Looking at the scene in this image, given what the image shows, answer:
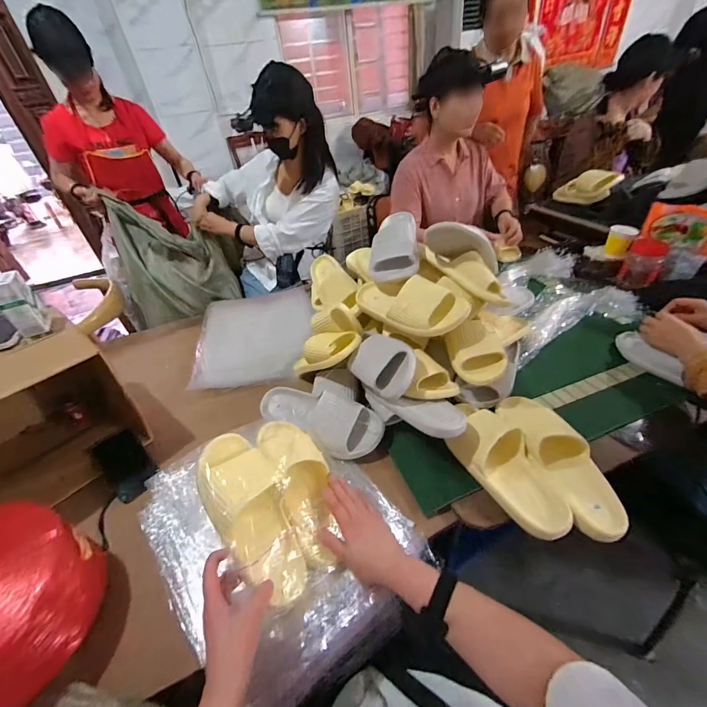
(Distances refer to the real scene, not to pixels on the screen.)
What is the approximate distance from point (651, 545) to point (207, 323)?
1.420 metres

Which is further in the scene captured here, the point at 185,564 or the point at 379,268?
the point at 379,268

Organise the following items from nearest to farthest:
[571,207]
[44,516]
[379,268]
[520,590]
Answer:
1. [44,516]
2. [379,268]
3. [520,590]
4. [571,207]

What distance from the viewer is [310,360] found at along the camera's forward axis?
2.473 feet

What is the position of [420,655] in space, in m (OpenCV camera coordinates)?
(0.096, 0.435, 0.484)

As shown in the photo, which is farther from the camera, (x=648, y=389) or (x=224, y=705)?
(x=648, y=389)

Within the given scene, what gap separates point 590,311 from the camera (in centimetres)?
99.6

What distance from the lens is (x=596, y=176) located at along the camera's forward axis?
132.4 cm

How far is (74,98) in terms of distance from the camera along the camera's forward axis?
1339 mm

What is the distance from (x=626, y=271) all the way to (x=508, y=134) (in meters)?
0.950

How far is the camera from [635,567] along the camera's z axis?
3.011 feet

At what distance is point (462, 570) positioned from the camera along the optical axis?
1122 millimetres

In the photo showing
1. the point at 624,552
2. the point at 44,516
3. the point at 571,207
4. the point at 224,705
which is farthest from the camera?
the point at 571,207

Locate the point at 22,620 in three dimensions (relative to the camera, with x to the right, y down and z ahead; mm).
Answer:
(-406, 327, 412)

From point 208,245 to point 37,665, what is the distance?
4.234ft

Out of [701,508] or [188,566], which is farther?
[701,508]

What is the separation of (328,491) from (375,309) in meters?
0.414

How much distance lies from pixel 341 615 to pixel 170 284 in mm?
1242

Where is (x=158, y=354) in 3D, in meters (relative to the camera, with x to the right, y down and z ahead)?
(-0.638, 0.002, 1.100)

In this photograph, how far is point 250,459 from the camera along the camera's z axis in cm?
52.4

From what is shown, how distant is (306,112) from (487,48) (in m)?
0.994

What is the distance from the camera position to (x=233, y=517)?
459 millimetres

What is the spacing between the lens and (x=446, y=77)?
1.233 m
